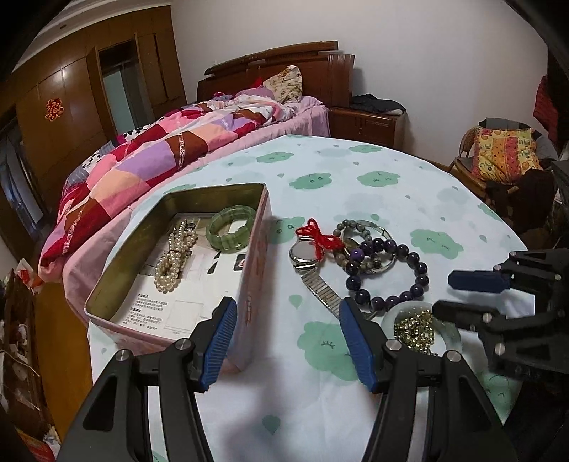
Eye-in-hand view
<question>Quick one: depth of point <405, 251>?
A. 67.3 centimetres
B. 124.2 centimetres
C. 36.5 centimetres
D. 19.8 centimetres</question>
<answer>D</answer>
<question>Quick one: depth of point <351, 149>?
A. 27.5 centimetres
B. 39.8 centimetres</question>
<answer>B</answer>
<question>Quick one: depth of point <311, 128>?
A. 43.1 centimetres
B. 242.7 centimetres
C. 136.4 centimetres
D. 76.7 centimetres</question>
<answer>C</answer>
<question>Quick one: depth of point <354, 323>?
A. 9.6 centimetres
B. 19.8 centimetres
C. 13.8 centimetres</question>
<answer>A</answer>
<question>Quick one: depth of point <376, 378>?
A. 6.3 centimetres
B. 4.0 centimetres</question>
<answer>A</answer>
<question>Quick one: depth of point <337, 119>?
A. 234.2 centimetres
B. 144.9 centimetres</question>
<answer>B</answer>
